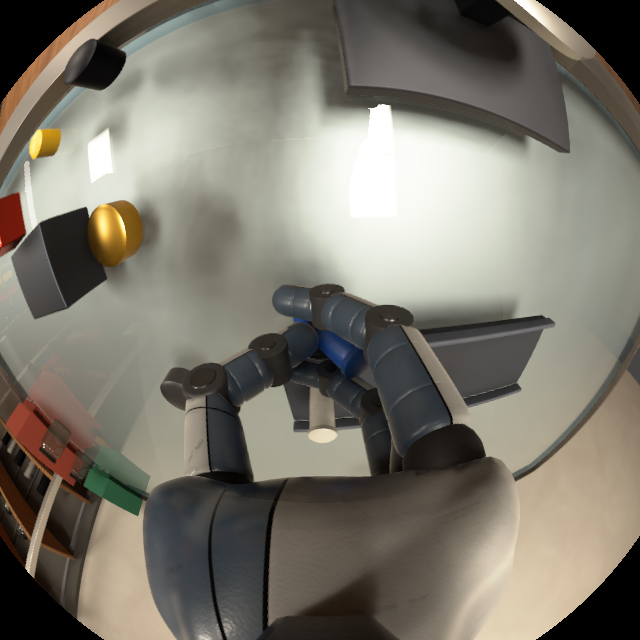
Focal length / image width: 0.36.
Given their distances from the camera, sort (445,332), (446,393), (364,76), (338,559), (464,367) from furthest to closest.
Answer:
(464,367) → (445,332) → (364,76) → (446,393) → (338,559)

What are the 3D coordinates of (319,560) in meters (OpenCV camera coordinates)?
(0.000, 0.029, 0.017)

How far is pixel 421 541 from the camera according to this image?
0.73 inches

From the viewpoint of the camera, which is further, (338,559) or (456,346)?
(456,346)

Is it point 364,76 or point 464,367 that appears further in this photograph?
point 464,367

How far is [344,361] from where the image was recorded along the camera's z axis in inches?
4.28

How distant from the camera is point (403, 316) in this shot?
0.077m

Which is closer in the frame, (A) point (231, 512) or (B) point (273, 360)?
(A) point (231, 512)

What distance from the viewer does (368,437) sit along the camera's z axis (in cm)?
9.0

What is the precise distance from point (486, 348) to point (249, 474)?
19.9 centimetres

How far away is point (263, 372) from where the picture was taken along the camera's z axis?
9.8cm

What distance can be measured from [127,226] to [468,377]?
11.60 inches

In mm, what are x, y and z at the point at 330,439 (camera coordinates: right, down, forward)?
(7, 83, 146)

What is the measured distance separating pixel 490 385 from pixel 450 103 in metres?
0.250

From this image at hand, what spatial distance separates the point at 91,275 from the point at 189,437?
0.158 metres

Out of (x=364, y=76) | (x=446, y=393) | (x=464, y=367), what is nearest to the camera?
(x=446, y=393)

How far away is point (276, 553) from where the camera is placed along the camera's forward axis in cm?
1.8

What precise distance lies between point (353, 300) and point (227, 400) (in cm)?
6.6

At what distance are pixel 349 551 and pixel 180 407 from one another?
223 mm

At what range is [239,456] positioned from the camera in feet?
0.204

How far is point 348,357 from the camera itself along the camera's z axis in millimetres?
108

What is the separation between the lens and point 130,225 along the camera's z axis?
104 millimetres

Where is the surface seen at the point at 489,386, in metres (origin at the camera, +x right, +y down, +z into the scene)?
(0.181, 0.071, 0.196)
